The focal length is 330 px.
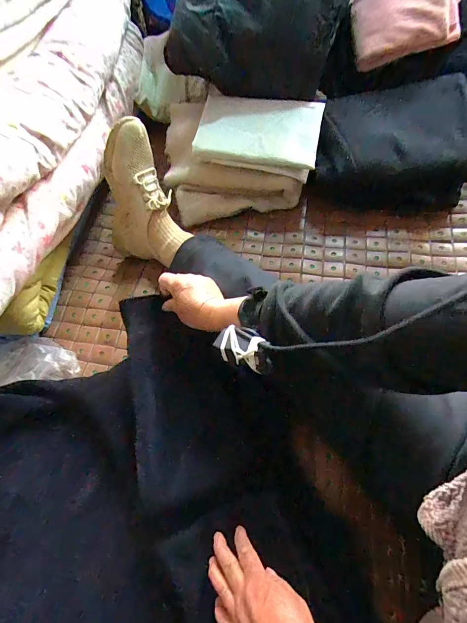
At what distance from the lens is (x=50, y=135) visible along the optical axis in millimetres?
493

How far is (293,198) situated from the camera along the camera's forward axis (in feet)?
2.095

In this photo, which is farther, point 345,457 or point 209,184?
point 209,184

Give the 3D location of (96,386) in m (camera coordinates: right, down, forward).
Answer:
(-0.203, 0.111, 0.491)

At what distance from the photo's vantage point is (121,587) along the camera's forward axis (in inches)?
15.64

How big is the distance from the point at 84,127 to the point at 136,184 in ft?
0.466

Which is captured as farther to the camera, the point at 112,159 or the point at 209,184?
the point at 209,184

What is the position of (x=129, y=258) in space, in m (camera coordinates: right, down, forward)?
(-0.206, -0.105, 0.656)

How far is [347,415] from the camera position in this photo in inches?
18.17

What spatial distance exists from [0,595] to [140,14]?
3.655ft

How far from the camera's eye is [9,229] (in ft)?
1.469

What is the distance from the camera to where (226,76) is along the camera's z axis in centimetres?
68.7

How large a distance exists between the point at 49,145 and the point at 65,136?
46 mm

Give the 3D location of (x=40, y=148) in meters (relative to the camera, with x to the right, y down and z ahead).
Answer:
(-0.276, -0.232, 0.474)

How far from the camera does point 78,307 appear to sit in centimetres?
60.4

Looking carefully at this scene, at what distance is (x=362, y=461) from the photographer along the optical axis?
452mm

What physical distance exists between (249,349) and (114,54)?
654 millimetres

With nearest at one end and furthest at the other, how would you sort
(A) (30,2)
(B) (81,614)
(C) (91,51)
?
(B) (81,614) → (A) (30,2) → (C) (91,51)

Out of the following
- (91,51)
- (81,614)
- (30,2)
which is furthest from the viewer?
(91,51)

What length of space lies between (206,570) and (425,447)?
1.036ft

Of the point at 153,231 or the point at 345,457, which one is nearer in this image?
the point at 345,457

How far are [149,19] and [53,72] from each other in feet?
1.371

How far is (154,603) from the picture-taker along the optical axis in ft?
1.282
